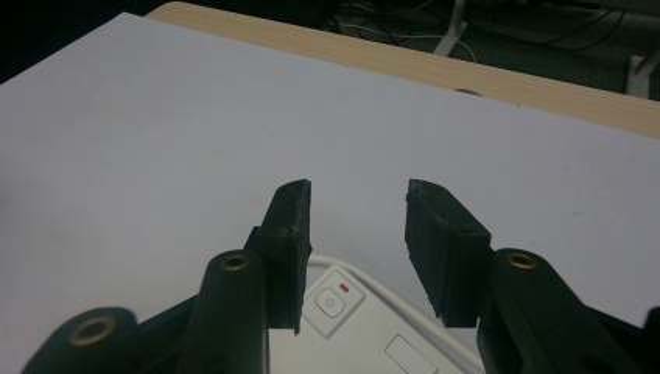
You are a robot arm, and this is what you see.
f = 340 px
Question: If I'm looking through this camera, how far away is the white power strip at <366, 328>?
Answer: 21.0 cm or so.

Question: Need depth of the spot at <38, 225> from the camera.
Answer: About 30.1 cm from the camera.

Question: How big is the depth gap between the spot at <346, 295> and the spot at <414, 223>?
Answer: The spot at <346, 295> is 12.8 cm farther back.

Question: How far does the spot at <559, 30> lie from the point of view of this shot?
Answer: Depth: 162.2 cm.

